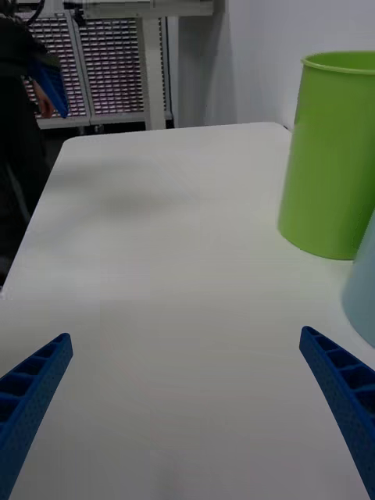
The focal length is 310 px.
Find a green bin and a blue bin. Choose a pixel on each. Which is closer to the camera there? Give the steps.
Green bin: at (332, 152), depth ~ 33.4 cm
Blue bin: at (362, 293), depth ~ 30.1 cm
Comparison: 30.1 < 33.4
Closer: blue bin
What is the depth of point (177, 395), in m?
0.274
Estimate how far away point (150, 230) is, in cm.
47.9
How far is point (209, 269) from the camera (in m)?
0.405
